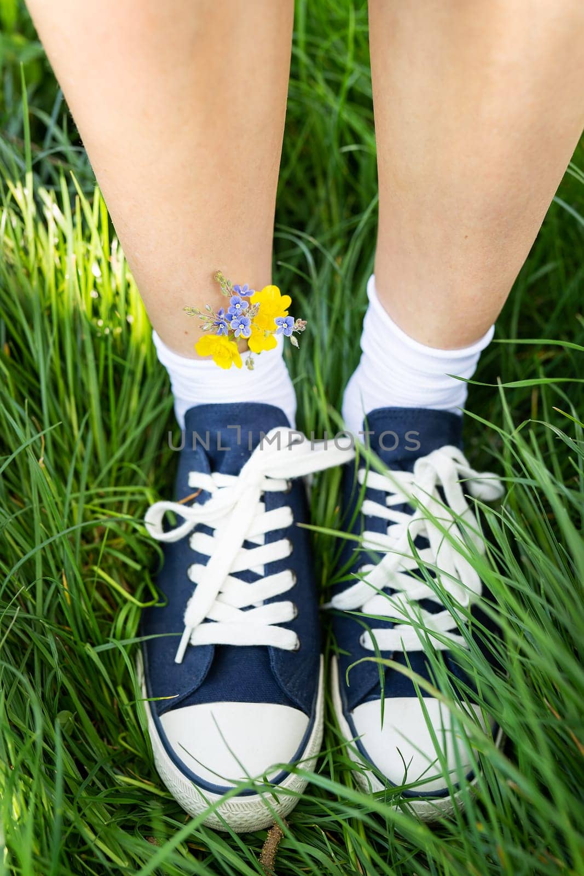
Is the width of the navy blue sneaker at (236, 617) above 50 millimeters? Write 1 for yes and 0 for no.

1

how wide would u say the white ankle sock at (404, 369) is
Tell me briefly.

I'd put it at 69 millimeters.

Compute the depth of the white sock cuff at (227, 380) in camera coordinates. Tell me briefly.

Roughly 460 millimeters from the viewpoint.

